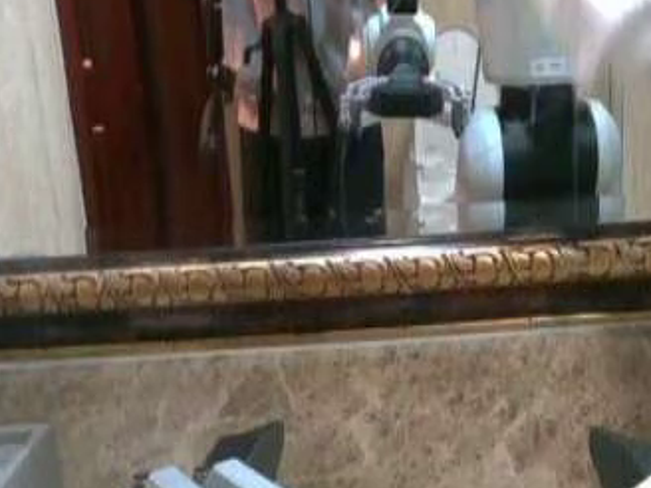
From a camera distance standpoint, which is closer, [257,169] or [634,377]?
[634,377]

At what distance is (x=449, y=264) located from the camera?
15.32 inches

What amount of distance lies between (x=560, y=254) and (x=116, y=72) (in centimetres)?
137.0

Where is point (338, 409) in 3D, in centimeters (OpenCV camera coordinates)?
(1.0, 8.1, 42.4)

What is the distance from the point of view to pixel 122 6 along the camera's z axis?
1.531m

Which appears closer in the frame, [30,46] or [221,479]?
[221,479]

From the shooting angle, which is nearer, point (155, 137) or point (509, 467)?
point (509, 467)

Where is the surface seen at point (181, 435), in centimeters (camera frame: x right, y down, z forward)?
(-9.3, 9.5, 44.0)

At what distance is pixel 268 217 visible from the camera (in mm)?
1362

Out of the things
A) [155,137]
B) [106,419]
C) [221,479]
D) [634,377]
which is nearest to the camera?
[221,479]

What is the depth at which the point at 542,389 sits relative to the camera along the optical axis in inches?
15.93

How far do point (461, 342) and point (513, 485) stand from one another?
8.6 centimetres

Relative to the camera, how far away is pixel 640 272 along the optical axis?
0.376 metres

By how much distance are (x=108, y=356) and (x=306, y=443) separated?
13.5cm

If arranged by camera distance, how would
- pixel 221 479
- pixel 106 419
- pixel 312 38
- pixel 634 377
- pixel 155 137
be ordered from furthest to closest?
pixel 155 137
pixel 312 38
pixel 106 419
pixel 634 377
pixel 221 479

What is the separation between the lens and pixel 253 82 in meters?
1.298

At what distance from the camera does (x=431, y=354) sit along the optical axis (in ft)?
1.340

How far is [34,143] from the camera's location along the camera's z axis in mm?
886

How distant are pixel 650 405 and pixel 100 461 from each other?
0.366m

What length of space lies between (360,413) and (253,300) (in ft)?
0.292

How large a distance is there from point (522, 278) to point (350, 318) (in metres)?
0.110

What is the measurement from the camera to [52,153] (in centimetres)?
92.6

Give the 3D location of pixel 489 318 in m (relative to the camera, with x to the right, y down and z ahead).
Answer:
(0.105, 0.035, 0.399)
